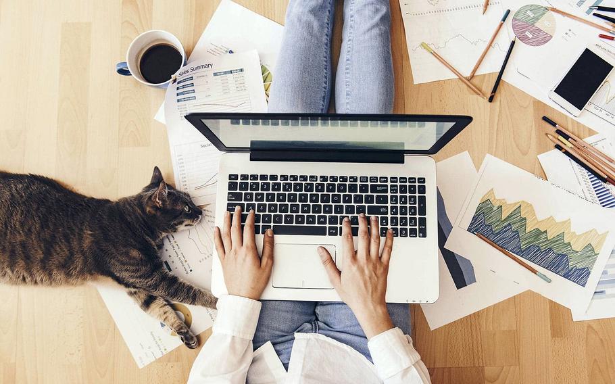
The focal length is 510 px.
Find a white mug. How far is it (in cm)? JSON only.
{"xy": [142, 49], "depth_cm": 93.7}
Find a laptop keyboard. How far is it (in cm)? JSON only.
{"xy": [329, 203], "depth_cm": 78.9}
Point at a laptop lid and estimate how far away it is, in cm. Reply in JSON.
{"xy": [329, 130], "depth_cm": 70.5}
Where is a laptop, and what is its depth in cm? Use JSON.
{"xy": [332, 192], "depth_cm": 78.9}
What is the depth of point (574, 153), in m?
0.925
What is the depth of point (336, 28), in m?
0.990
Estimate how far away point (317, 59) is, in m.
0.924
